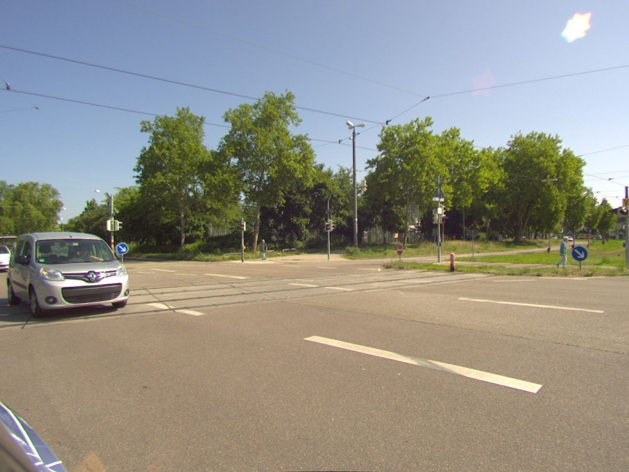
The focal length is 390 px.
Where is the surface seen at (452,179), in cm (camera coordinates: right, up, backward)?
(1615, 647, -4517)

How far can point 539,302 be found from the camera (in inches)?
331

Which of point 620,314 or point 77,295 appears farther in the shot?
point 77,295

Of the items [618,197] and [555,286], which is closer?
[555,286]

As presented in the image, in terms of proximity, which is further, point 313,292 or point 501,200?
point 501,200

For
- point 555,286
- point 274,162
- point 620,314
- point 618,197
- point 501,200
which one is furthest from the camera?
point 501,200

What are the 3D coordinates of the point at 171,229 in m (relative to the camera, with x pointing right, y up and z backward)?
(-18.34, 0.80, -51.40)

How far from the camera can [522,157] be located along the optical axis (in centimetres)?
5633

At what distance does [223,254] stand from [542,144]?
152 ft

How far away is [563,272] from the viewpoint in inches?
583

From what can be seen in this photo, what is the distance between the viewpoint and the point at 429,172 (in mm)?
38678

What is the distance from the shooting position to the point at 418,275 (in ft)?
52.4

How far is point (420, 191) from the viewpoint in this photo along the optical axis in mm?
41174

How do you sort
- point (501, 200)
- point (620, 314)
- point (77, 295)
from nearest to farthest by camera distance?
point (620, 314) < point (77, 295) < point (501, 200)

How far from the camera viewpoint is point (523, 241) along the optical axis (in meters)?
63.4

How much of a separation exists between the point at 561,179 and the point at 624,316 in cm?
5116

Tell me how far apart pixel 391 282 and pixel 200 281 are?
6961mm

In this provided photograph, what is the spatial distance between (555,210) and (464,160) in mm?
11326

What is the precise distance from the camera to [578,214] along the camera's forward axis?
39294mm

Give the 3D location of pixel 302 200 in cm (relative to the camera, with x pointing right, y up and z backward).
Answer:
(-129, 379, -4277)

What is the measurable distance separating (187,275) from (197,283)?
2.95 meters

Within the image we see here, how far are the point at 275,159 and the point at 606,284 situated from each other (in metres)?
28.2

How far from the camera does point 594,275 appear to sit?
1417cm
